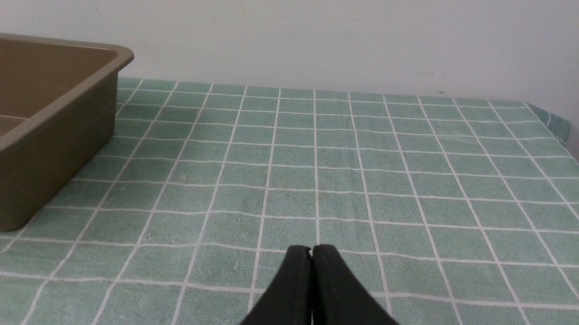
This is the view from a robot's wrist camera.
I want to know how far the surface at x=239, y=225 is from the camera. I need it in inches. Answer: 13.7 inches.
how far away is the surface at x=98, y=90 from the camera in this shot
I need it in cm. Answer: 38.2 centimeters.
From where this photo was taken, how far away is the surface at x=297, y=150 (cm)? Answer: 45.0 centimeters.
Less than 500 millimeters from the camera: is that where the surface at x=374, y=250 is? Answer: Yep.
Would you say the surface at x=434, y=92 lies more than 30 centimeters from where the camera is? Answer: Yep.
